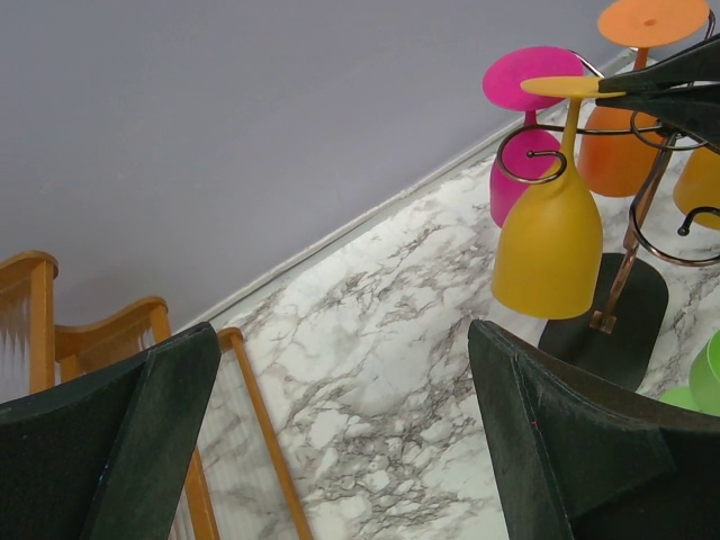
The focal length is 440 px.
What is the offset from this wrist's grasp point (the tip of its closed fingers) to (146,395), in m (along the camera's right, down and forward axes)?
(-0.042, 0.008, -0.051)

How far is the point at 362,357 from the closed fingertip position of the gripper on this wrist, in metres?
0.488

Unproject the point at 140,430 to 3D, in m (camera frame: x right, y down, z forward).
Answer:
(-0.049, 0.034, 0.095)

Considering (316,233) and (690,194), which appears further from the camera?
(316,233)

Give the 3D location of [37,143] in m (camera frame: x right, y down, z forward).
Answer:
(-0.350, -0.142, 0.467)

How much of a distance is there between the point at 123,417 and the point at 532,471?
87 mm

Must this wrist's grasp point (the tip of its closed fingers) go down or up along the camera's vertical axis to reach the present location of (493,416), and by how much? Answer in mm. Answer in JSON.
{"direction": "down", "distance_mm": 21}

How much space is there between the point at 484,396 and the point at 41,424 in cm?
10.9

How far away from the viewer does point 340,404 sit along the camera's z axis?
59.8 centimetres

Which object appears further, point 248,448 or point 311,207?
point 311,207

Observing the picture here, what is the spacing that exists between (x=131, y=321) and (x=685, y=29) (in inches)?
24.99

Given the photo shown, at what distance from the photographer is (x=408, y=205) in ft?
2.508

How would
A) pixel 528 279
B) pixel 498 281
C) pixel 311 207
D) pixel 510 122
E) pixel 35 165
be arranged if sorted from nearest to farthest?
pixel 528 279 → pixel 498 281 → pixel 35 165 → pixel 311 207 → pixel 510 122

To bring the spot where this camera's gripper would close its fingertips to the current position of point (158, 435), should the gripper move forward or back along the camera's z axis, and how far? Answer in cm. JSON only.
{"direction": "back", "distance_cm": 4.6}

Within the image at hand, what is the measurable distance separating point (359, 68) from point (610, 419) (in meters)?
0.614

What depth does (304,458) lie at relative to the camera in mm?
569

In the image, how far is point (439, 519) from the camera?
494mm

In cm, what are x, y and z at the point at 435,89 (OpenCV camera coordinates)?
(11.2, -29.1, 68.5)

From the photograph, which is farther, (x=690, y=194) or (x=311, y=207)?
(x=311, y=207)

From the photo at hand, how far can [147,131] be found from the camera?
1.690 ft

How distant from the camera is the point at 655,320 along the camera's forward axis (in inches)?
21.21

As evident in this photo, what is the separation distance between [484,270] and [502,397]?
21.98 inches

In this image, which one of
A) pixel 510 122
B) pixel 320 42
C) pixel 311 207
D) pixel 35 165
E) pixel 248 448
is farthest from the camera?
pixel 510 122

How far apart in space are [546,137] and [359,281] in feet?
1.243

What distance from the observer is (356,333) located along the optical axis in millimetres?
652

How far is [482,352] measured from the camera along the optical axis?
0.136m

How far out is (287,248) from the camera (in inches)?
29.43
